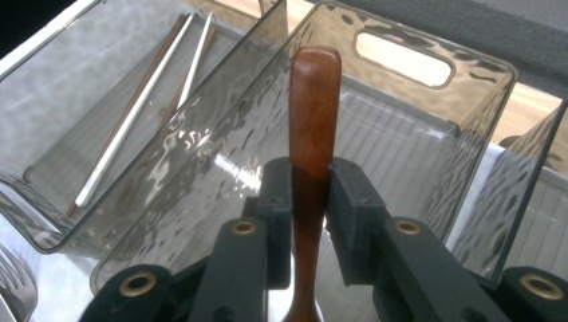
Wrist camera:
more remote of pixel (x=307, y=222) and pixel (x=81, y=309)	pixel (x=81, y=309)
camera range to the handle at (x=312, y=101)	81 millimetres
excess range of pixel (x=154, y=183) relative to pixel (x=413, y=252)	157 millimetres
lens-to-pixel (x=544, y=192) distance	232 millimetres
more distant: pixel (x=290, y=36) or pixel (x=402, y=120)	pixel (x=402, y=120)
